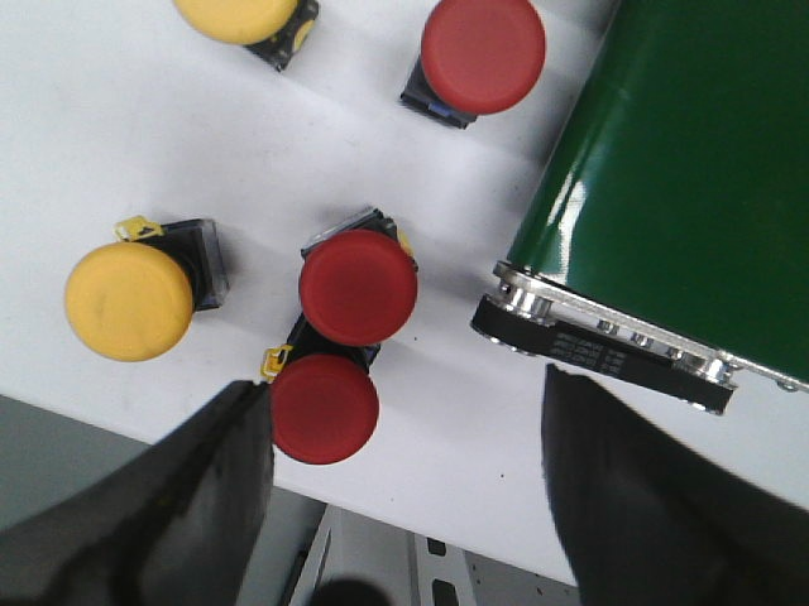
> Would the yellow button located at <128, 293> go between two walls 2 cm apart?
no
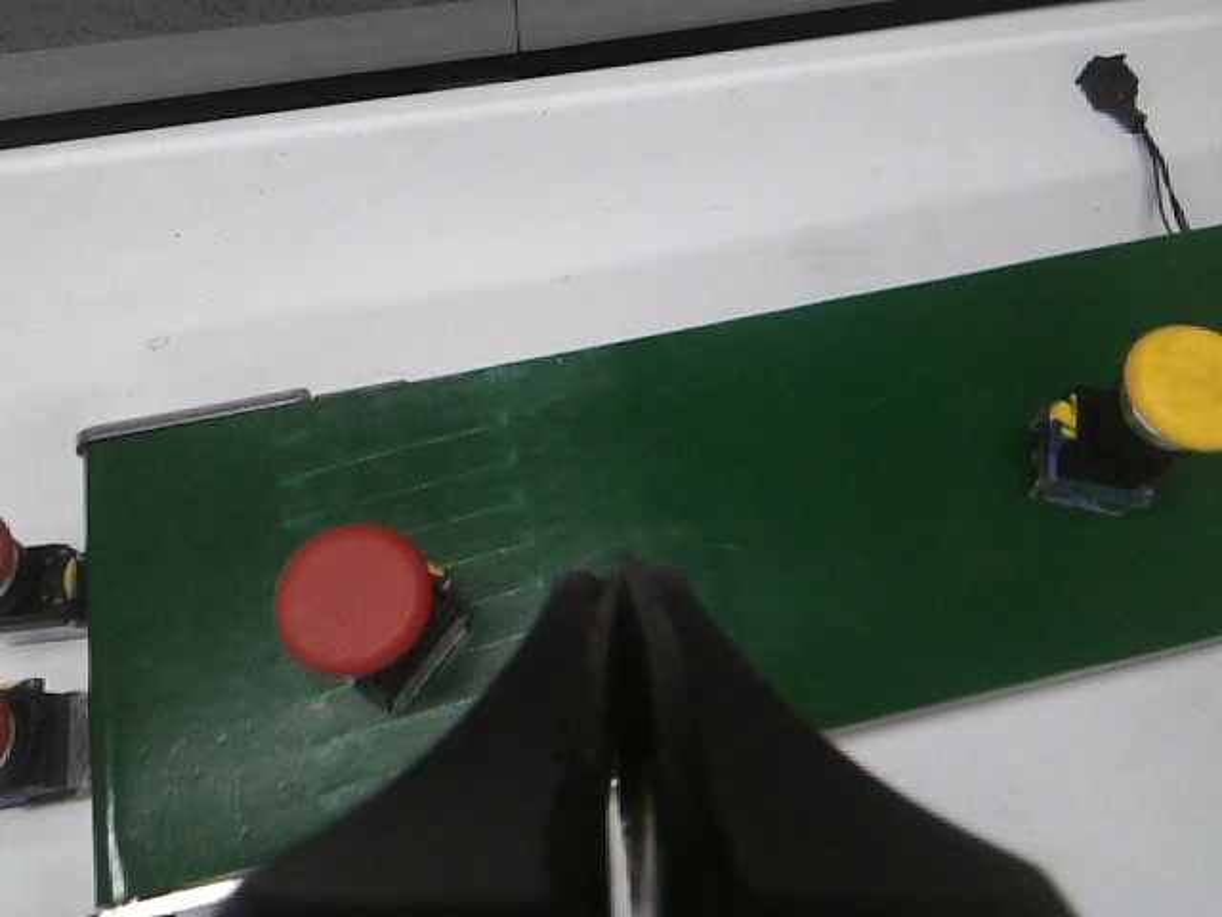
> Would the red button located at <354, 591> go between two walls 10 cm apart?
yes
